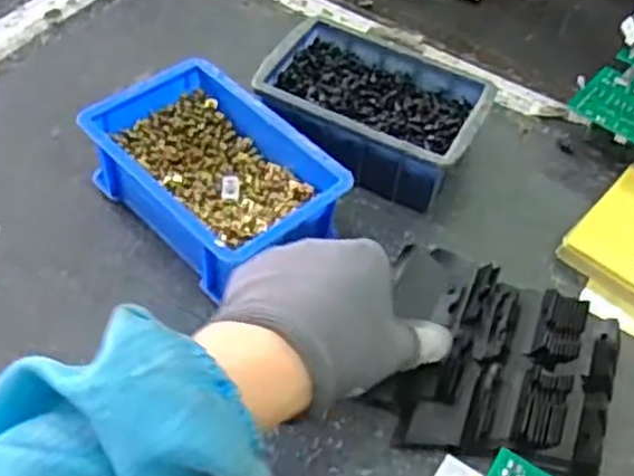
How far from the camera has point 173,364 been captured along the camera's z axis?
27.3 centimetres

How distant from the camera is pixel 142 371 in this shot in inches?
10.50

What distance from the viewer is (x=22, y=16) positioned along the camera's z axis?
2.018 feet

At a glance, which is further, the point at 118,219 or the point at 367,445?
the point at 118,219

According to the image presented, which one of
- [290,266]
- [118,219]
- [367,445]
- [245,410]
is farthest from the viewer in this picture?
[118,219]

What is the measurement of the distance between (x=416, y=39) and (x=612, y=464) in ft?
1.23

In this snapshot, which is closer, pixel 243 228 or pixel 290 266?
pixel 290 266

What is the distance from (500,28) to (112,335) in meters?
0.51

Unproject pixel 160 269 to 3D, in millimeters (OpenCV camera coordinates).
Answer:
(-96, 19, 465)

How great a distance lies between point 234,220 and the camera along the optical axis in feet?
1.49

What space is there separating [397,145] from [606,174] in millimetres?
174

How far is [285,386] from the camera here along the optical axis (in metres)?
0.31

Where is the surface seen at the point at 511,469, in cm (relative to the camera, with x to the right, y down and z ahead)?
(7.6, 9.0, 29.6)

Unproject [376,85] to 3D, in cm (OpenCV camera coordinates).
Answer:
(4.3, -10.9, 54.5)

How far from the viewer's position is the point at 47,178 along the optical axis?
500mm

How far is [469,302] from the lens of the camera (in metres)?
0.45

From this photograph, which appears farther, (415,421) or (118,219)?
(118,219)

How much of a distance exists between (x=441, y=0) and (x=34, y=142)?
38.3 cm

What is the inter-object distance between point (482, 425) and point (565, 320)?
84mm

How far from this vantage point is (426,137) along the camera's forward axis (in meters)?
0.52

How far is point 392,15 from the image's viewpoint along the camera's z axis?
669 millimetres

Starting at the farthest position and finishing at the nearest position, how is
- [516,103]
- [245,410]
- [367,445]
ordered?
[516,103] → [367,445] → [245,410]

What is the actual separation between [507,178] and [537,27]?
0.663 feet
